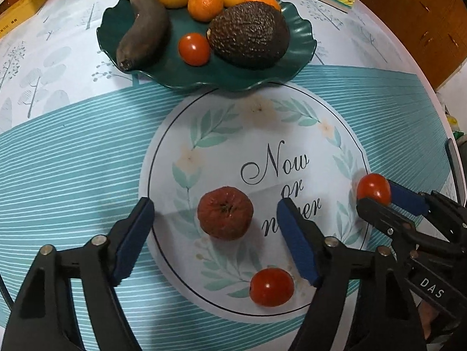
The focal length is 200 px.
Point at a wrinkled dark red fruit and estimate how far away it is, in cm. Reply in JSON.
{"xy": [226, 210], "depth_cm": 10.3}
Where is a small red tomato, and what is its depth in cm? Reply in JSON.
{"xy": [272, 287], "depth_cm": 9.1}
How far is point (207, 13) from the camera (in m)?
0.171
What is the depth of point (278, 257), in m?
0.118
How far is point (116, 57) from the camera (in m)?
0.130
